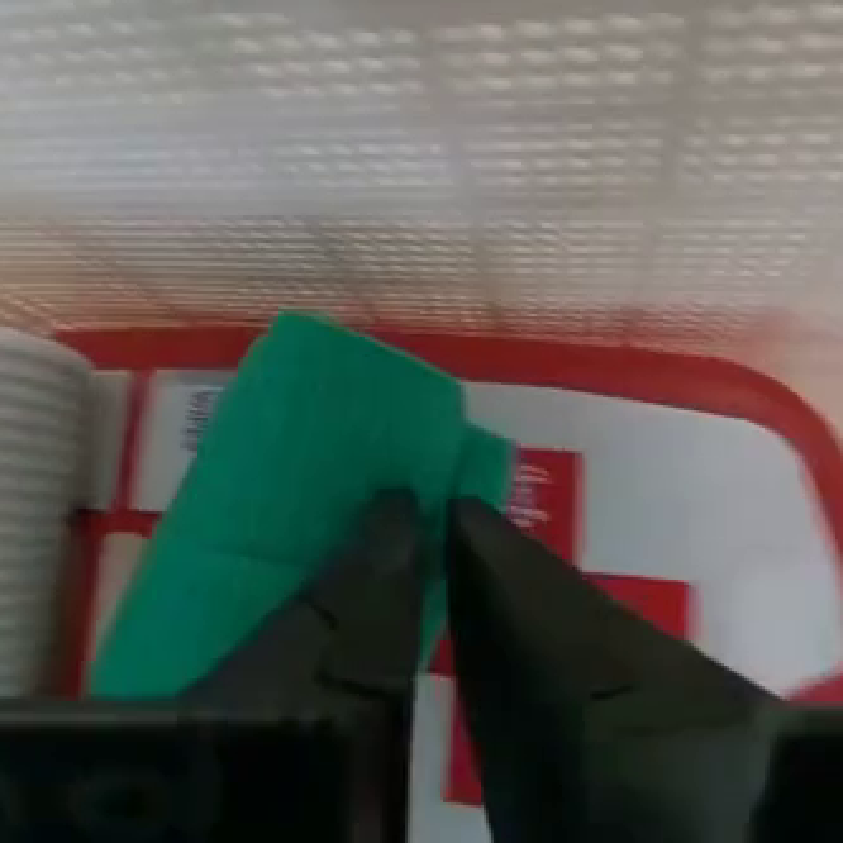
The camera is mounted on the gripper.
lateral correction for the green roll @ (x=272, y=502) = left
